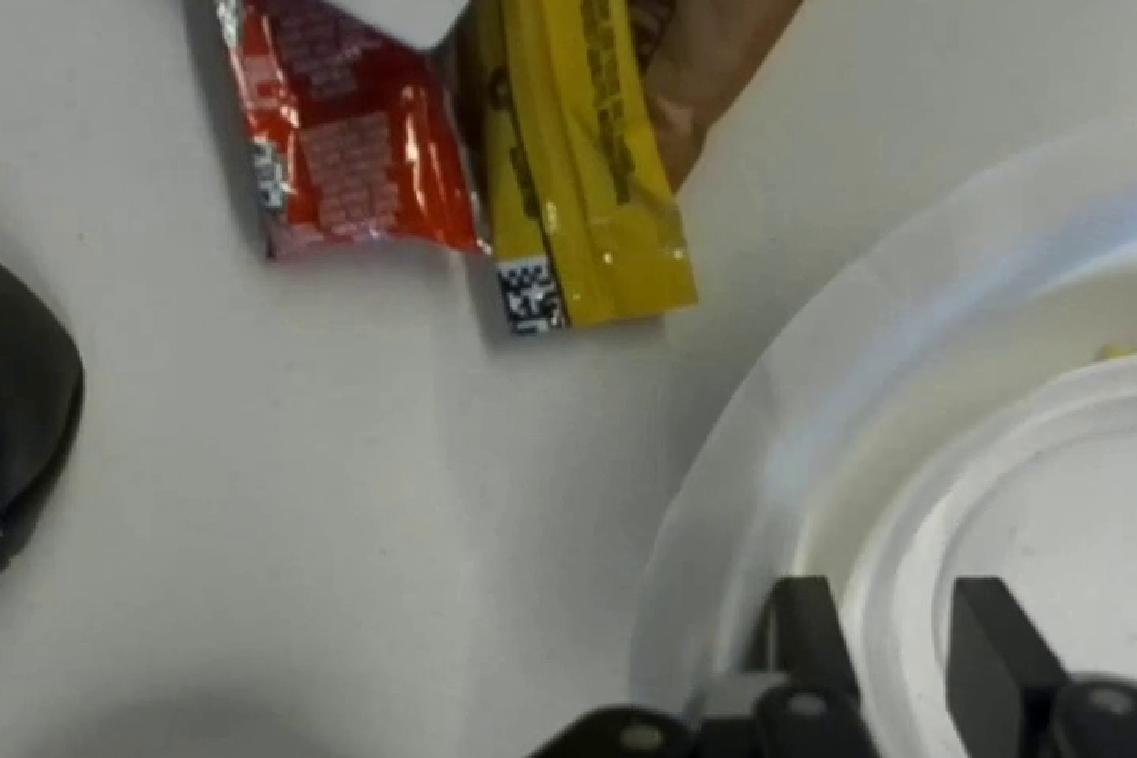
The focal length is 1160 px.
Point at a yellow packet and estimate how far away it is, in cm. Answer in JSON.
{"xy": [580, 200], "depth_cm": 16.6}
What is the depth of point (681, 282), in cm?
17.3
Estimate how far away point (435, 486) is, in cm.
19.1
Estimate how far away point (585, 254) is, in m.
0.170
